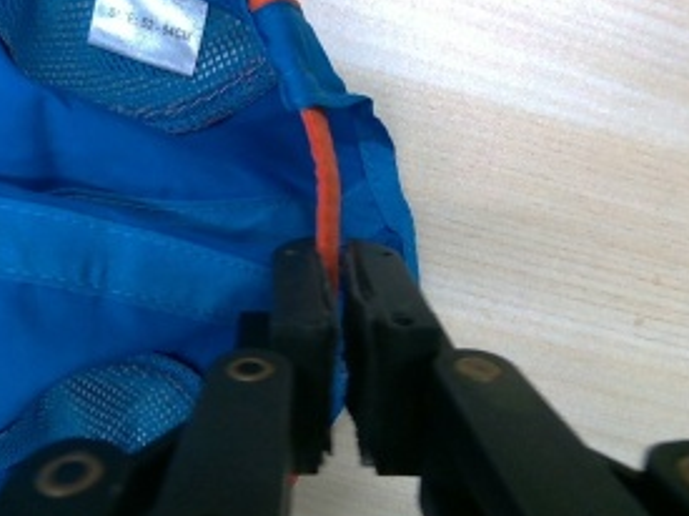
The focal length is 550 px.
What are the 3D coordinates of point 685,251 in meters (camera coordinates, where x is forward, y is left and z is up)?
(0.151, -0.087, 0.002)

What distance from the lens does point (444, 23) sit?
0.448 ft

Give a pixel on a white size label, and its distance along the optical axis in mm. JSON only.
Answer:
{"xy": [146, 18], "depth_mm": 109}

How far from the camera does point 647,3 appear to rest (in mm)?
141

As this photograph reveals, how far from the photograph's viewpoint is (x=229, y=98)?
11.4 centimetres

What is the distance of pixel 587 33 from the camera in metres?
0.141

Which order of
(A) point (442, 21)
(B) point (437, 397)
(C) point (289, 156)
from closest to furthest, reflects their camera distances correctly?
(B) point (437, 397) → (C) point (289, 156) → (A) point (442, 21)

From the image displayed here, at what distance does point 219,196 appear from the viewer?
0.347ft

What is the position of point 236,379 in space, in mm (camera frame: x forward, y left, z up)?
(67, 14, -15)

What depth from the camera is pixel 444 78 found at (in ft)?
0.454

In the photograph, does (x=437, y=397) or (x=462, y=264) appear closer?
(x=437, y=397)

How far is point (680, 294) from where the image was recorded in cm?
15.2

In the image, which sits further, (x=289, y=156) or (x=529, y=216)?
(x=529, y=216)

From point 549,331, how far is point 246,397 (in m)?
0.108

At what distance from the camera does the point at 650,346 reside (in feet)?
0.503

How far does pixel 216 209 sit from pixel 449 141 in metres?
0.065

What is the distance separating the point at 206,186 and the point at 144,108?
23 mm

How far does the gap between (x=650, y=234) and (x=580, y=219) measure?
0.019 m
